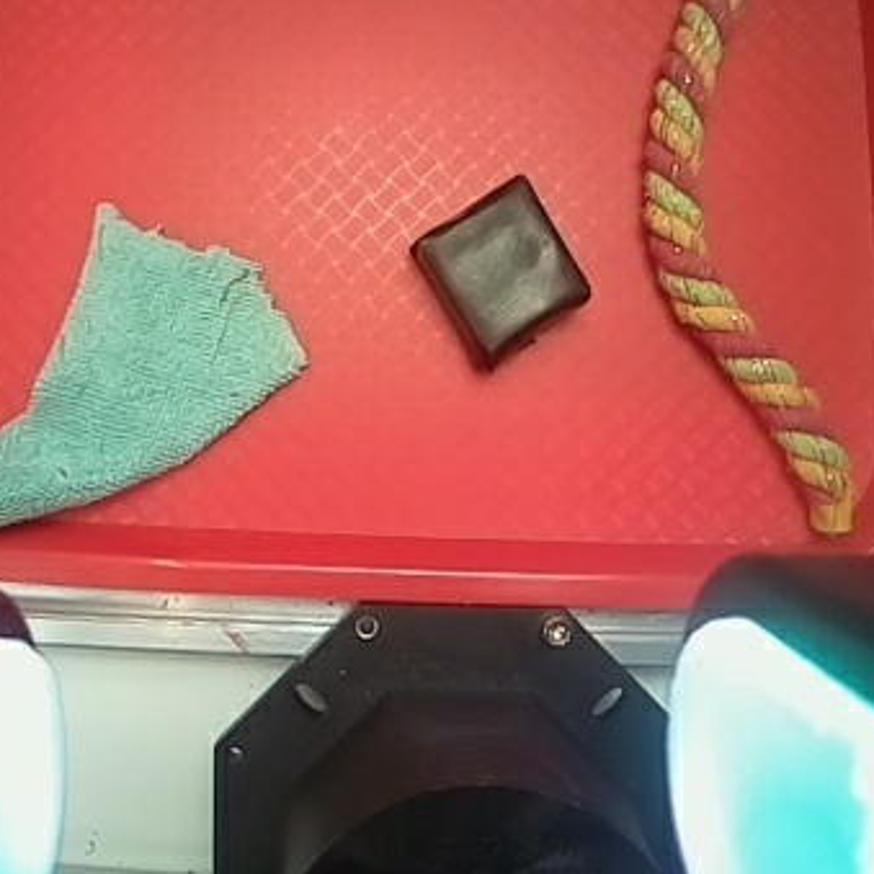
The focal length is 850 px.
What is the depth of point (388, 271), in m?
0.29
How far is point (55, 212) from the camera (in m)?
0.29
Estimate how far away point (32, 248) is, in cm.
28.8
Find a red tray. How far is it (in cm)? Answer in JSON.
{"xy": [320, 553], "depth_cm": 27.0}
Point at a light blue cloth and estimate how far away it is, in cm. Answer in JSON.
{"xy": [117, 380], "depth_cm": 27.5}
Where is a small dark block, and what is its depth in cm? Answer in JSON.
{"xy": [498, 269], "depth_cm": 26.3}
